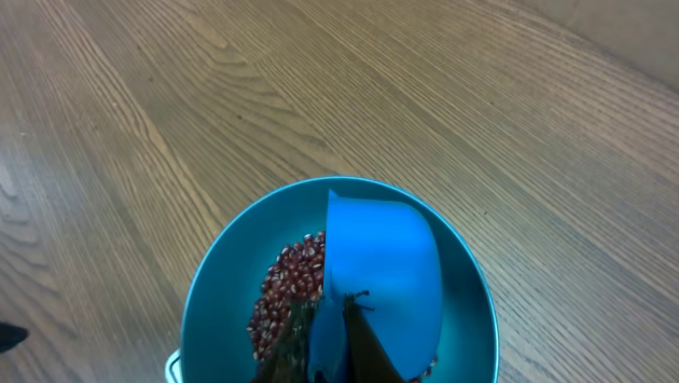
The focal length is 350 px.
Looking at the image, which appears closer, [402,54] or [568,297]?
[568,297]

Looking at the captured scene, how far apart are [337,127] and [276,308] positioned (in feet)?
0.594

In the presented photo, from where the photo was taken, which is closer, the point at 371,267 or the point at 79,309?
the point at 371,267

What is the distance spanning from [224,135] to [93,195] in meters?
0.151

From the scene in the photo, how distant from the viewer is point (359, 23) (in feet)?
1.275

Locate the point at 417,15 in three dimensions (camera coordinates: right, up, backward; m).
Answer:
(0.085, 0.192, -0.379)

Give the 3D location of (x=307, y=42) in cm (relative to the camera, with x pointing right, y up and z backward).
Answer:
(-3.5, 16.7, -39.0)

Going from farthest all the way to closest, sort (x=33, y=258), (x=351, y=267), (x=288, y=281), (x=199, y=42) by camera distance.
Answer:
(x=199, y=42) > (x=33, y=258) > (x=288, y=281) > (x=351, y=267)

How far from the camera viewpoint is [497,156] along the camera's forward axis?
0.307 meters

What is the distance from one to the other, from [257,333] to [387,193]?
5.17 inches

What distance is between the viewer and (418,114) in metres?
0.335

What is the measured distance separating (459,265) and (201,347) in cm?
15.4

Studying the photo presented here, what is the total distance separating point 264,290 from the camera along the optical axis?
247mm

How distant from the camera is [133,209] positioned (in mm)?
347

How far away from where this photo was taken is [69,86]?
42.5 centimetres

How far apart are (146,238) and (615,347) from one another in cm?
39.5

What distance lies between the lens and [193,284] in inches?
7.91

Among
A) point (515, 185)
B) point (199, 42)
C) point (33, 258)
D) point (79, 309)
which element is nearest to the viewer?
point (515, 185)

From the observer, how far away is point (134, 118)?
0.390 meters

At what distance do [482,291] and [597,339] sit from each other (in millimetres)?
142

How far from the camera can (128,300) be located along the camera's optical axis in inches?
12.33

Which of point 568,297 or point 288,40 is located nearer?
point 568,297

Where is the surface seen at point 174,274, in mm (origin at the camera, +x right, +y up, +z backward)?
(-150, -75, -315)
